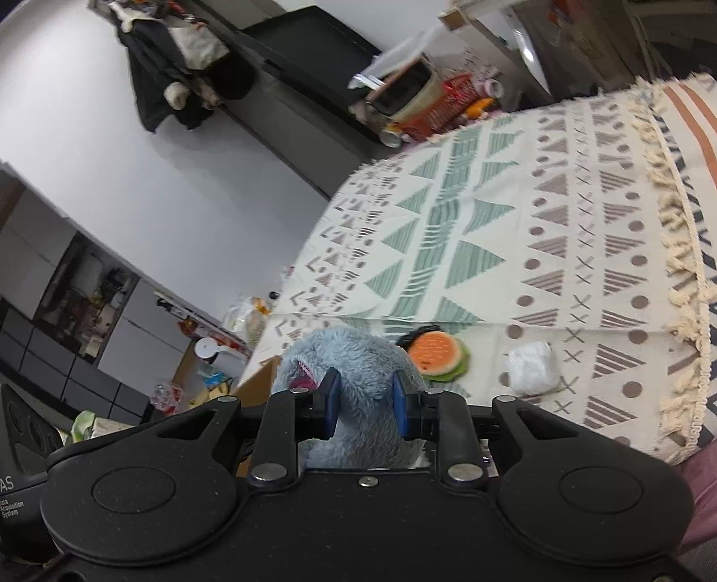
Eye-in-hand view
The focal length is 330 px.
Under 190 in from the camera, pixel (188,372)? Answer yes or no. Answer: Yes.
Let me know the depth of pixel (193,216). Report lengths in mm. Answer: 1325
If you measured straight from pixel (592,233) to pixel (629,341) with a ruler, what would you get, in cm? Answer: 13
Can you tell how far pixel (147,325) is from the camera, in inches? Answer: 82
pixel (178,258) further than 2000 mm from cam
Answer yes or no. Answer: No.
